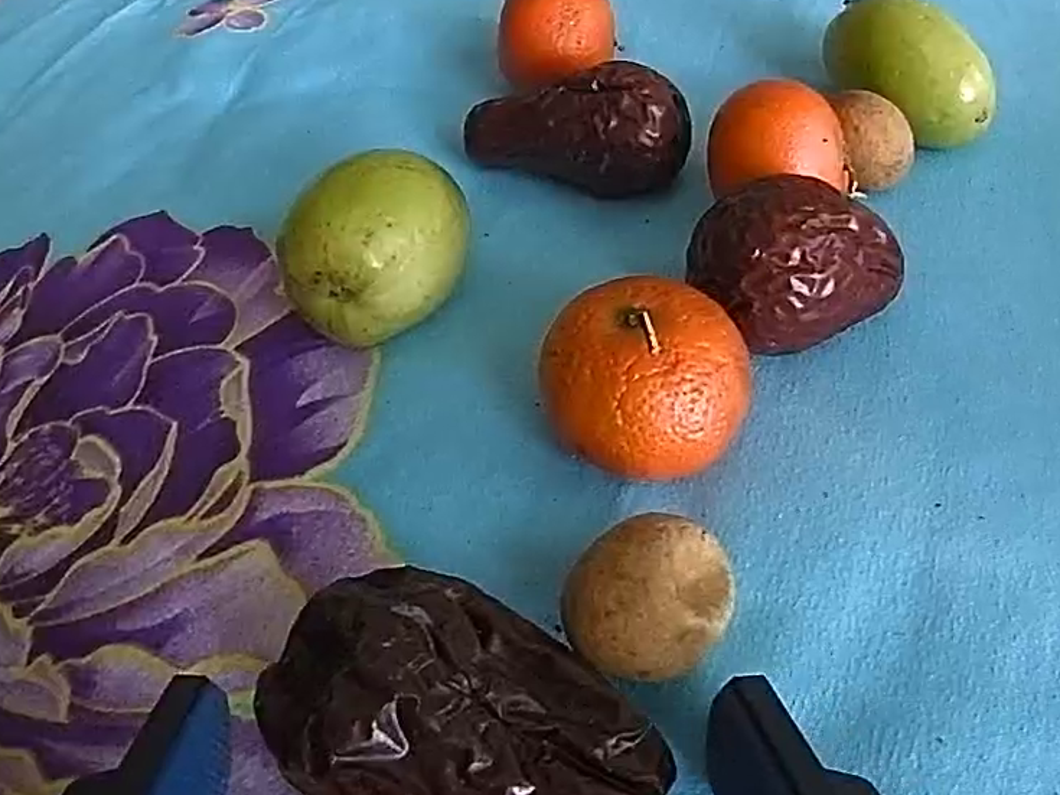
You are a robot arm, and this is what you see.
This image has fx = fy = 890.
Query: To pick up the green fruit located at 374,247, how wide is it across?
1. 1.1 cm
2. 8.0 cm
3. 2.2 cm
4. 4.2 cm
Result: 4. 4.2 cm
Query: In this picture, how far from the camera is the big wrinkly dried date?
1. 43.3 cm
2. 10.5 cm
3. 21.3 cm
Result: 2. 10.5 cm
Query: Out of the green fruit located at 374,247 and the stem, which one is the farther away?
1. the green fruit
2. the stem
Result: 1. the green fruit
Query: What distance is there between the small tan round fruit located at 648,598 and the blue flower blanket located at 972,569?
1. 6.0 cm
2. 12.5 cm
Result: 1. 6.0 cm
